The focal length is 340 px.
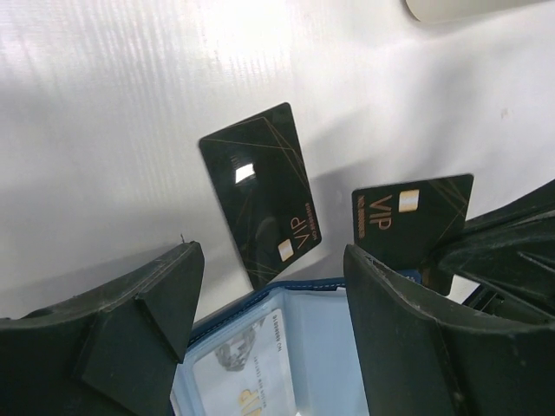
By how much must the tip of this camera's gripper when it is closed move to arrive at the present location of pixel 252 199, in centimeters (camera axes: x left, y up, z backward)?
(0.8, 2.0, -1.8)

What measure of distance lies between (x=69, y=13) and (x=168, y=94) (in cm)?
3.8

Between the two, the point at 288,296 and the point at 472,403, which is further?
the point at 288,296

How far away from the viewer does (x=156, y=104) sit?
0.130m

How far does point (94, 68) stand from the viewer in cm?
11.5

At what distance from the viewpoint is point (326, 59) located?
0.178 metres

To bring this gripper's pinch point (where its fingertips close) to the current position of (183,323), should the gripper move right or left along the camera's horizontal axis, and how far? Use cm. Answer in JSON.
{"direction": "left", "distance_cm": 3.0}

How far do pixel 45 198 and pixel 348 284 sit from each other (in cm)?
11.4

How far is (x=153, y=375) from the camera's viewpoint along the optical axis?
0.096 meters

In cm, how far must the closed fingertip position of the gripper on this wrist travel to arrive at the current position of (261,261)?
3.4

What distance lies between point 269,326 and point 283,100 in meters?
0.118

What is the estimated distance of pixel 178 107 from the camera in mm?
135

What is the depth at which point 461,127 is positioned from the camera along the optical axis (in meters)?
0.292

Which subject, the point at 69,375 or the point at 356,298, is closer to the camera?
the point at 69,375

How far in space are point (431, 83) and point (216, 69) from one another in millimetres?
176

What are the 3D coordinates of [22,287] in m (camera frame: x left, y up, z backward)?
(0.088, -0.027, -0.116)

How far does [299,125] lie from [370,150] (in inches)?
2.54

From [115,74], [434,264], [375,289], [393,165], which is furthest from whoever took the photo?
[393,165]

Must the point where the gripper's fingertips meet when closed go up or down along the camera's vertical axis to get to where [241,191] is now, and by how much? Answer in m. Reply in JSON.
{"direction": "up", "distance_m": 0.024}

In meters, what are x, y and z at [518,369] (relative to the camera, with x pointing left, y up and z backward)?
(-0.031, -0.021, -0.043)

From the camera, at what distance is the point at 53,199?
0.116m

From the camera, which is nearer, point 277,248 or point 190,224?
point 190,224

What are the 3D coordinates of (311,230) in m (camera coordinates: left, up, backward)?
(-0.020, -0.013, -0.200)

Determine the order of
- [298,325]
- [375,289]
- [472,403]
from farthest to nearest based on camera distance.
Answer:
[298,325] → [375,289] → [472,403]

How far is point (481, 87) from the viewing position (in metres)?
0.299

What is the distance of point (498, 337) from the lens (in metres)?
0.043
